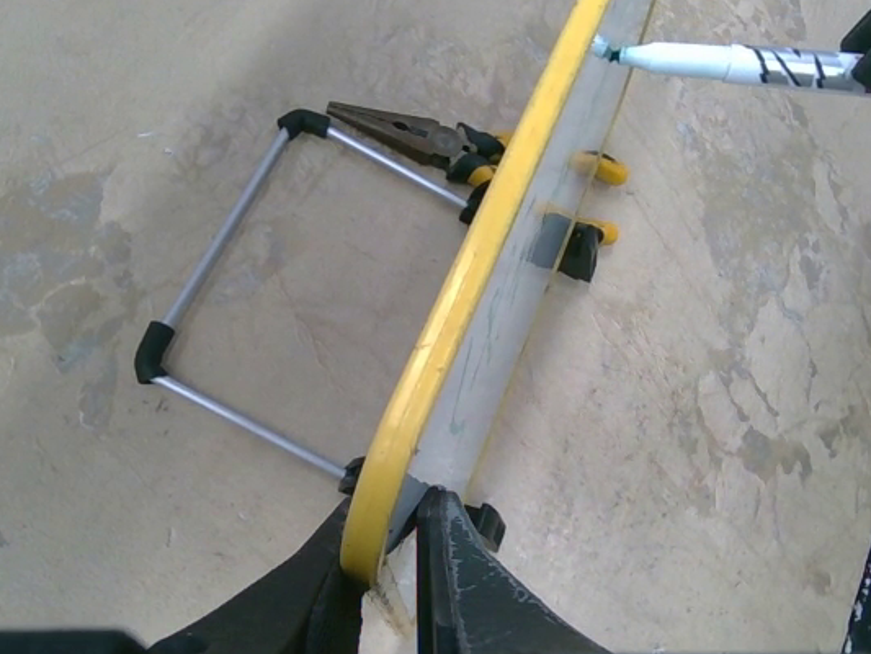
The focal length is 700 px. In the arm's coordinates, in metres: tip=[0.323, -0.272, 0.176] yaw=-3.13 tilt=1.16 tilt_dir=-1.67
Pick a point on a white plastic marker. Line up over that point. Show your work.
White plastic marker: pixel (781, 66)
Going straight down, the gripper lands at: (401, 505)
Error right in the image ≈ 0.094 m
Error up in the image ≈ 0.114 m
Image right, in the arm's axes = (cos(yaw), sin(yaw)) = (cos(-3.13), sin(-3.13)) = (-1.000, -0.012)
Image up, in the arm's axes = (-sin(yaw), cos(yaw)) = (0.012, -1.000)
Move = error right × image right + error up × image up = 0.094 × (-1.000, -0.012) + 0.114 × (0.012, -1.000) = (-0.093, -0.115) m
Goal = tip + move = (0.323, -0.272) + (-0.093, -0.115) = (0.230, -0.387) m
Distance to move = √((-0.093)² + (-0.115)²) = 0.148 m
Lined up before moving (within 0.02 m)? 0.148 ≥ 0.02, so no
